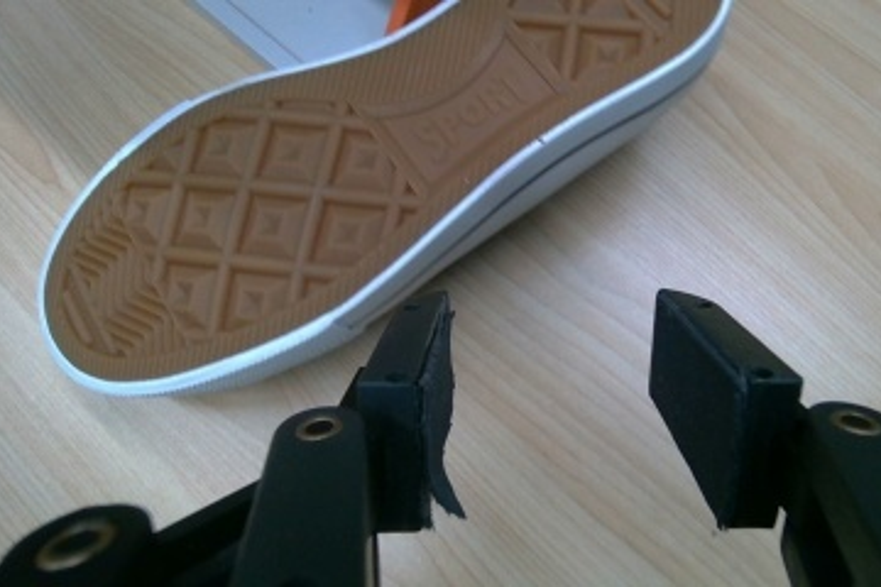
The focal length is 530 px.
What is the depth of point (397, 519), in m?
0.075
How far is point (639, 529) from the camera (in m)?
0.193
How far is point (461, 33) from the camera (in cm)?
17.3
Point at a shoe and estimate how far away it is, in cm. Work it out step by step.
Pixel: (304, 189)
Edges: (41, 313), (716, 43)
Apparent size = √((716 - 41)² + (313 - 43)²) = 727 px
Real size ≈ 24.0 cm
Distance from the camera = focal length × real size / apparent size = 530 × 24.0 / 727 = 17.5 cm
